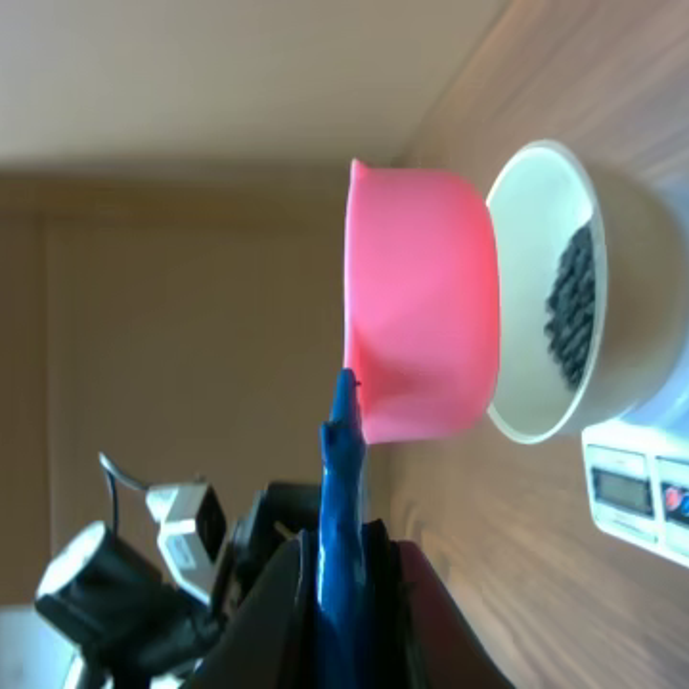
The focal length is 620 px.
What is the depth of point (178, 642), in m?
0.43
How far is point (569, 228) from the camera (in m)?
0.41
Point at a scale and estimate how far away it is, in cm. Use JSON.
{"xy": [686, 458], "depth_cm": 33.8}
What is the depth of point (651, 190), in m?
0.33
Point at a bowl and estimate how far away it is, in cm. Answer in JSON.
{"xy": [557, 194], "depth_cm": 38.9}
